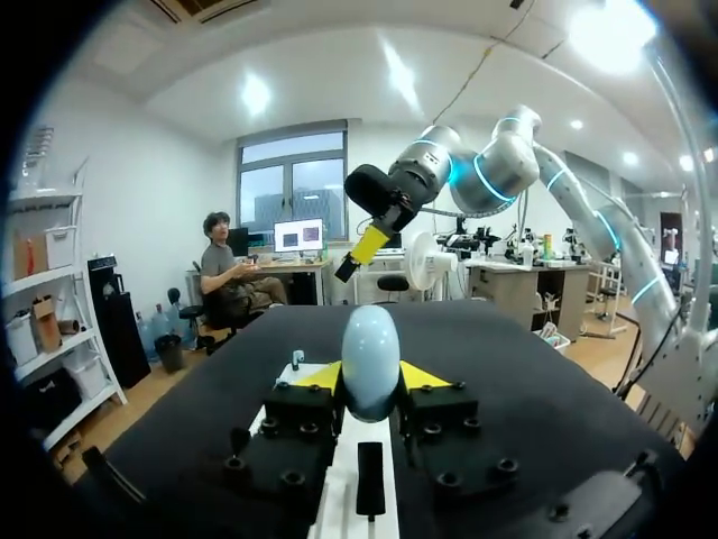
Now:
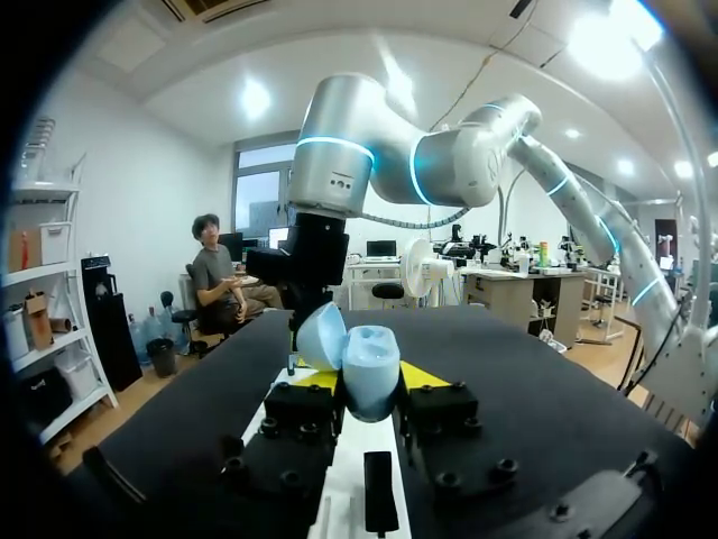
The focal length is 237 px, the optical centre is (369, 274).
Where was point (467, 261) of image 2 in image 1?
[471, 253]
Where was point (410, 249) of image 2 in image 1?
[413, 243]
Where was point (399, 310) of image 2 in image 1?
[404, 304]
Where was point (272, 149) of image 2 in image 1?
[275, 144]
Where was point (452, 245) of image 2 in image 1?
[457, 237]
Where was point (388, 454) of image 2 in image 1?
[380, 444]
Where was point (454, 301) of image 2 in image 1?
[459, 293]
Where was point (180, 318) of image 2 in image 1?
[187, 314]
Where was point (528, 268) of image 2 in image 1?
[533, 261]
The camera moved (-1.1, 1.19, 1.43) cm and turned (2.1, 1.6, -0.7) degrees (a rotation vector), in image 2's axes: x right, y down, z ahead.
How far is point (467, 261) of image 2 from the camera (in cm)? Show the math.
Same point in image 1: (471, 253)
Lens distortion: too large to triangulate
Depth ≈ 172.7 cm
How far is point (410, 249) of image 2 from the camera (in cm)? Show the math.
Same point in image 1: (413, 243)
Lens distortion: small
Corrected for the turn = (413, 243) rotated by (-2.1, -1.6, 0.7) degrees = (406, 252)
Shift in x = 406 − 410 = -4 px, too small to triangulate
Depth ≈ 119.3 cm
